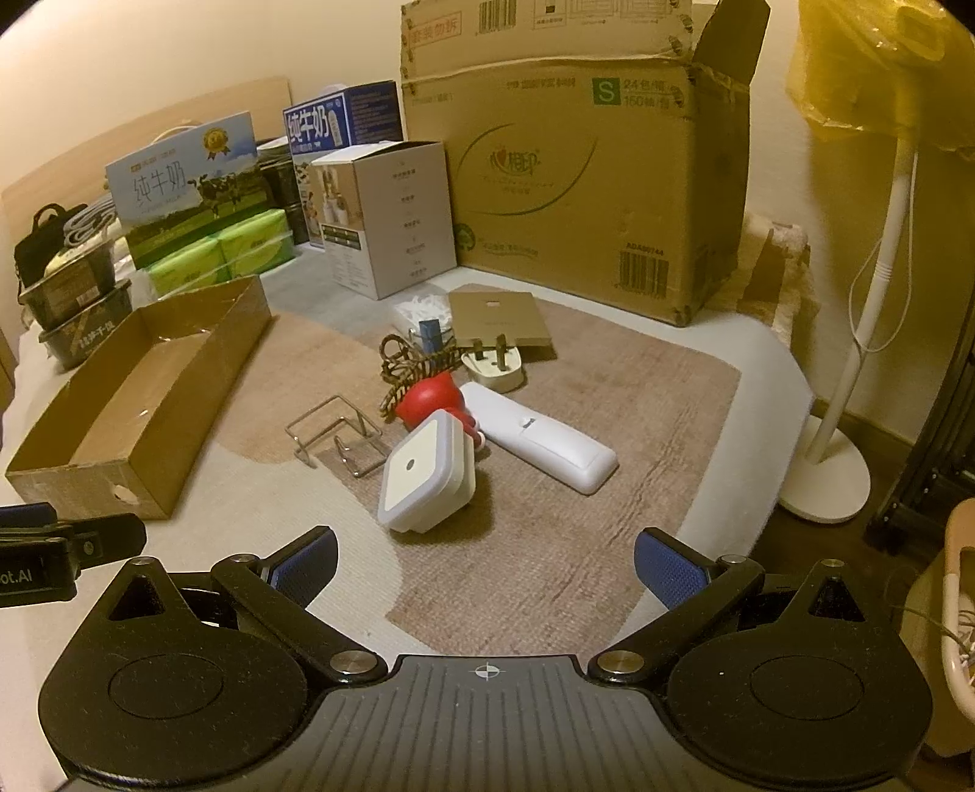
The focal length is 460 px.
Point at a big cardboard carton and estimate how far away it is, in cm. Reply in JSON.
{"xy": [597, 163], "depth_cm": 38.9}
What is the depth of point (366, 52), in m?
1.17
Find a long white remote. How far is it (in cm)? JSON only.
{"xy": [536, 438], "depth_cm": 31.4}
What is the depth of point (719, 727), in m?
0.04
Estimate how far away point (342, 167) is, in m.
0.45
